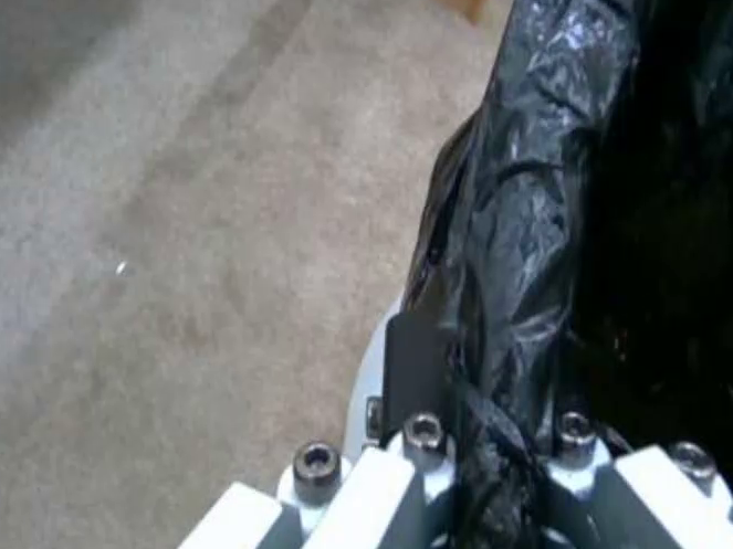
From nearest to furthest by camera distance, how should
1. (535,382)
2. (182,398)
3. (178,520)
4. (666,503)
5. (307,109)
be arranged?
(666,503)
(535,382)
(178,520)
(182,398)
(307,109)

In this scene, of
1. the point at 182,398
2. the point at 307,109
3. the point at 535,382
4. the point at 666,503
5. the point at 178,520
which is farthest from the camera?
the point at 307,109

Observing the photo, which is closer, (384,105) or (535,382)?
(535,382)

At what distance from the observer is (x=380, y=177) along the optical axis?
0.744m

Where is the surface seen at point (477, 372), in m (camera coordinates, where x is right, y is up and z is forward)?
(0.020, -0.013, 0.097)

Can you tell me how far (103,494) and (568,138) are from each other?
0.474 m

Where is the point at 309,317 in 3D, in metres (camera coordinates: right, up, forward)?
(-0.062, -0.036, 0.607)

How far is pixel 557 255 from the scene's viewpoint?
10.0 centimetres

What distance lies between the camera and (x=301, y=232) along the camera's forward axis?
2.172ft

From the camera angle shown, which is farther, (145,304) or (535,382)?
(145,304)

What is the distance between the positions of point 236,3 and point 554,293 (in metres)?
0.839

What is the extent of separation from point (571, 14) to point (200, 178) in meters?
0.600

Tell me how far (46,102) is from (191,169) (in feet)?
0.562

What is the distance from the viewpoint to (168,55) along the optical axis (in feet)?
2.472

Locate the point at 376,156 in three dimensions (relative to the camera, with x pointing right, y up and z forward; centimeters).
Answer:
(1.5, 12.3, 76.1)

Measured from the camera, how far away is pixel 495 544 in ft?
0.278

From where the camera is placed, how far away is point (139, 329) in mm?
550

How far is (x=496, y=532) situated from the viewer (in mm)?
85

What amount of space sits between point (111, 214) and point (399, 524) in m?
0.602

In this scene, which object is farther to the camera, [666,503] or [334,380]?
[334,380]

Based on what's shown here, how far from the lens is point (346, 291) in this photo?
63.6cm

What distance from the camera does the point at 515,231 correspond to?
10.2 cm

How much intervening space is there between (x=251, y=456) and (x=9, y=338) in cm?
23.1
